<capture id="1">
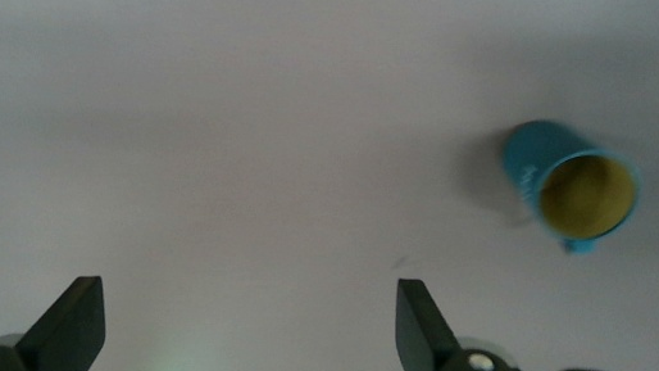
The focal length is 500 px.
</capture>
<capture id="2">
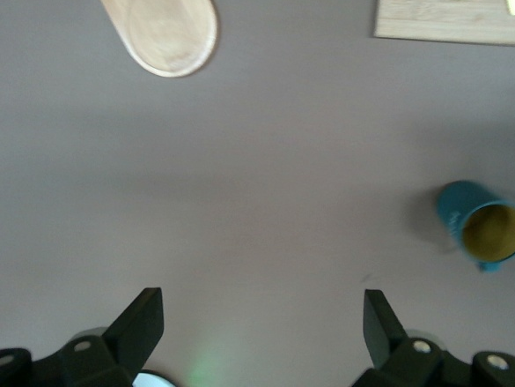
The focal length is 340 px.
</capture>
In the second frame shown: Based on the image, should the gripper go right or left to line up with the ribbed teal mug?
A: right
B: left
A
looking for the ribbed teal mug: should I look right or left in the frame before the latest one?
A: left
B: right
B
